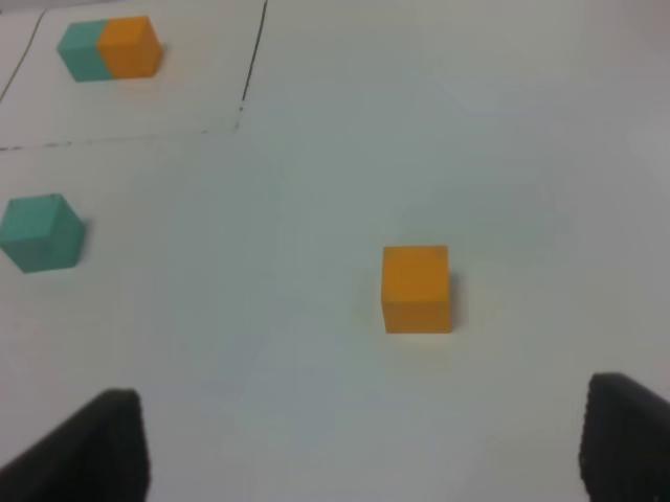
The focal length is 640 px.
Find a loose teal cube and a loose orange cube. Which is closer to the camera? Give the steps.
Loose teal cube: pixel (41, 233), depth: about 44.6 cm
Loose orange cube: pixel (418, 290), depth: about 38.0 cm
Comparison: 38.0 < 44.6
Answer: loose orange cube
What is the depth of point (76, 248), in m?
0.478
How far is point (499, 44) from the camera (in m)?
0.575
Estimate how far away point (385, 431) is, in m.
0.363
